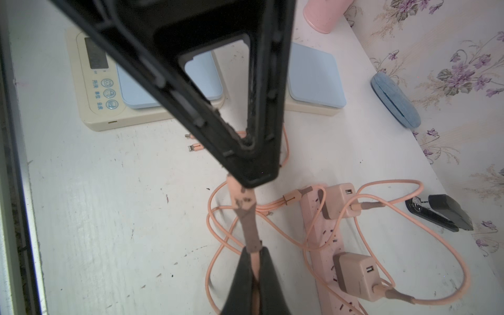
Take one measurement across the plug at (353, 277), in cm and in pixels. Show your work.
Actual span ≈ 5.0 cm
Opposite edges: (337, 281), (378, 272)
Span in the image = √((378 − 337)² + (281 − 272)²) = 42 px
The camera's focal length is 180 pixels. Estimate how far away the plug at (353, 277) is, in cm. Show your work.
Depth = focal length × actual span ÷ span in the image = 180 × 5.0 ÷ 42 = 21.4 cm
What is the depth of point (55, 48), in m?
0.229
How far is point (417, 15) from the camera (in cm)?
42.4
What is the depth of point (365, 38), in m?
0.523
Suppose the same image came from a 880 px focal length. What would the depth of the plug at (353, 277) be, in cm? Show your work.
Depth = focal length × actual span ÷ span in the image = 880 × 5.0 ÷ 42 = 104.8 cm
